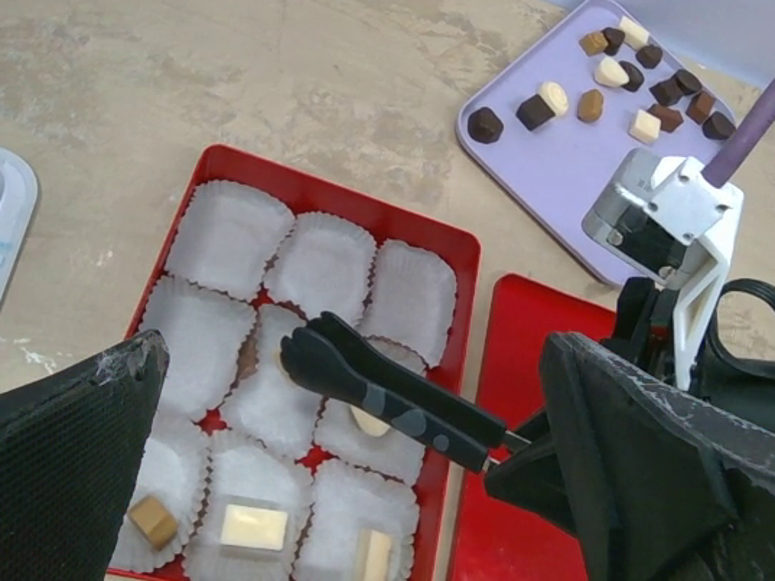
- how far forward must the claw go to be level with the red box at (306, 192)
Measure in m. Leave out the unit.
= 0.234
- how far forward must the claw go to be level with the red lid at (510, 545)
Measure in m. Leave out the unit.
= 0.047
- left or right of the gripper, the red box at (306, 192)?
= left
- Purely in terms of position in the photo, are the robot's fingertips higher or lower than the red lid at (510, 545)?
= higher
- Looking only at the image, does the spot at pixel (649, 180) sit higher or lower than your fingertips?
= higher
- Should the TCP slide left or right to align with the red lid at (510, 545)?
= right
